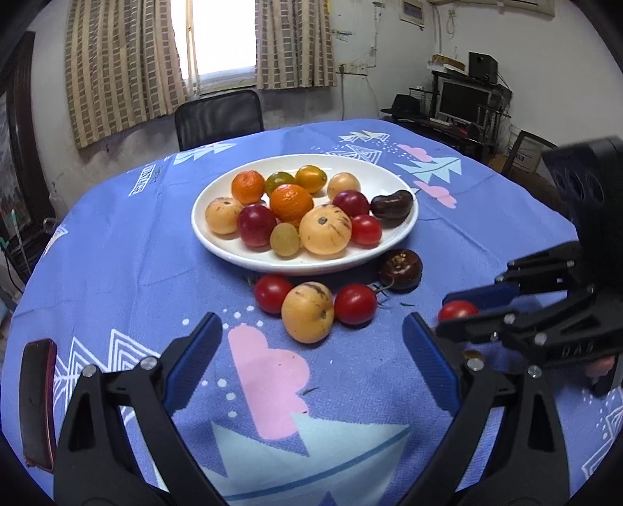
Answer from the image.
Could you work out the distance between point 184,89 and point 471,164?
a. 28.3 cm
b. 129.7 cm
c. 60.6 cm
b
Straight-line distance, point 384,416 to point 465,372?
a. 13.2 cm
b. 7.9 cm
b
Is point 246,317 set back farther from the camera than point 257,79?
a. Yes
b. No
b
